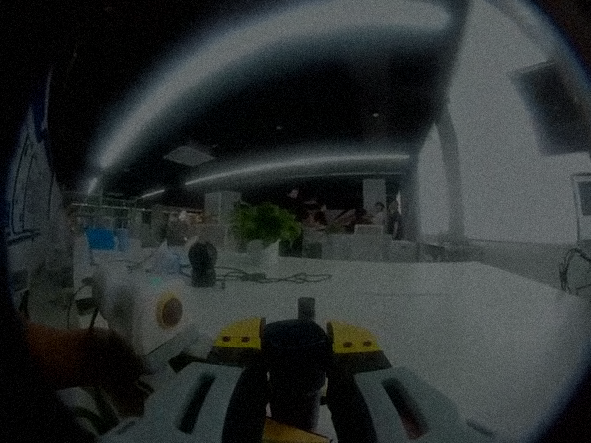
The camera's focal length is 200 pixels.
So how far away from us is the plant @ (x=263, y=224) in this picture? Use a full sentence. Measured from the camera, the plant @ (x=263, y=224) is 2.9 feet away.
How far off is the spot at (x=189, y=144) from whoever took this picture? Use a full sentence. As far as I can tell, the spot at (x=189, y=144) is 9.7 feet from the camera.
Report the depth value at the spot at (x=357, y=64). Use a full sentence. The distance between the lens and the spot at (x=357, y=64) is 5.1 feet.
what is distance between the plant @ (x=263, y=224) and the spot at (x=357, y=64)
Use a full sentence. Taking depth into account, the plant @ (x=263, y=224) and the spot at (x=357, y=64) are 6.9 feet apart.
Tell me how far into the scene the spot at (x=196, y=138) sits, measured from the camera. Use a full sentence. The z-distance from the camera to the spot at (x=196, y=138) is 9.6 feet.
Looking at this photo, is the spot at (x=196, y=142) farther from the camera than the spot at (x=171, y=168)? Nope
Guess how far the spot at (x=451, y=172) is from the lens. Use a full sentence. Seen from the camera, the spot at (x=451, y=172) lies at a depth of 6.6 feet.
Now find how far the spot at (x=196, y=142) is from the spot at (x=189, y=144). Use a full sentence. The real-world distance between the spot at (x=189, y=144) and the spot at (x=196, y=142) is approximately 0.5 feet.
